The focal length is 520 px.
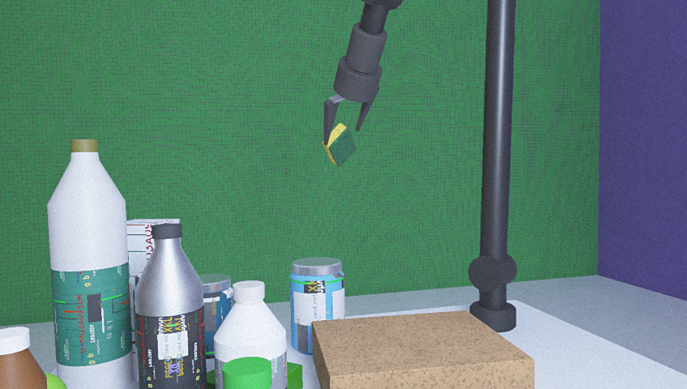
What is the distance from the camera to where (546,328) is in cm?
84.1

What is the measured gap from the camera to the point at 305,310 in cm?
73.9

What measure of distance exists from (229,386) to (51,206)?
0.425m

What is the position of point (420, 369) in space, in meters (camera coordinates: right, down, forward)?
(0.083, 0.186, 0.554)

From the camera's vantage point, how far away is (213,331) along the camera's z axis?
0.736 metres

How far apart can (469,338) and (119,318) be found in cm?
43.4

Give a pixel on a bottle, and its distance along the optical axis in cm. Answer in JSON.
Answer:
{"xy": [170, 317], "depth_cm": 51.4}

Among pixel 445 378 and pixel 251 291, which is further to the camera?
pixel 445 378

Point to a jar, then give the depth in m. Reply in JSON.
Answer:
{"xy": [314, 297], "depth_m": 0.734}

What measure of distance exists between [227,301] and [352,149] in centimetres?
46.5

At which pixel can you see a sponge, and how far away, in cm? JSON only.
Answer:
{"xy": [339, 145], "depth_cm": 104.5}

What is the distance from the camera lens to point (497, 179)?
32.23 inches

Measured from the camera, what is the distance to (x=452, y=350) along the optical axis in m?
0.605

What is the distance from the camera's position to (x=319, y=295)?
0.735m

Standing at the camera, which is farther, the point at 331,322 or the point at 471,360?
the point at 331,322

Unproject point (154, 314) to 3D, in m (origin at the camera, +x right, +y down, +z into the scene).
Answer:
(-0.187, 0.119, 0.513)

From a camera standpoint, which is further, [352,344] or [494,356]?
[352,344]

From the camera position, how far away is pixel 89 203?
61.3 cm

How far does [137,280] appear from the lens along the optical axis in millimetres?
643

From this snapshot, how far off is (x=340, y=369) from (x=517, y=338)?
1.193 ft
